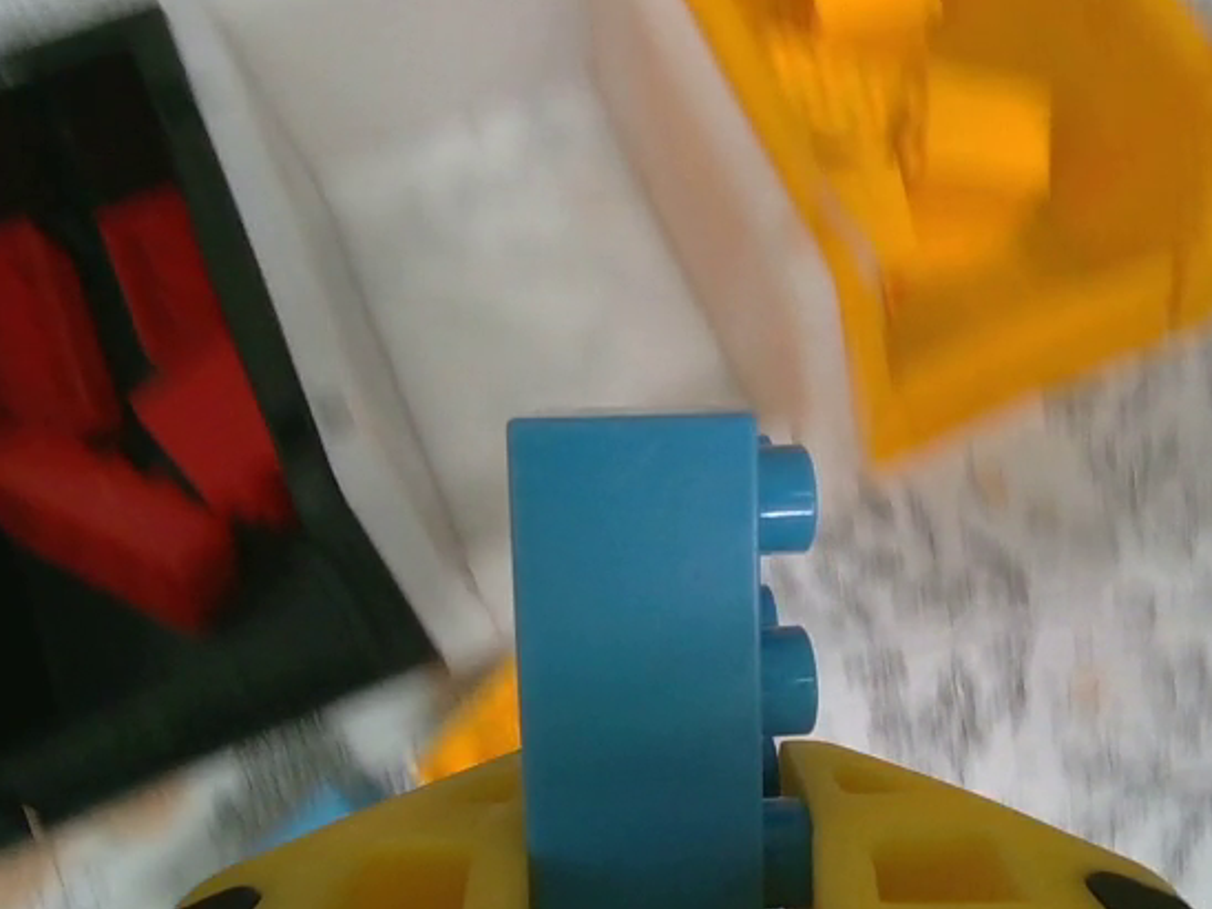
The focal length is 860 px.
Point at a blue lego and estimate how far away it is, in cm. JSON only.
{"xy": [635, 604], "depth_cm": 7.1}
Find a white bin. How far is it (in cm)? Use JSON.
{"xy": [492, 206], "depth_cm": 28.4}
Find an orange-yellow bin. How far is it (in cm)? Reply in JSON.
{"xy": [1022, 328], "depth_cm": 23.3}
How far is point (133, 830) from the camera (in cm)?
23.9
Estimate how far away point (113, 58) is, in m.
0.213
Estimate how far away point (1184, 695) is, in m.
0.255
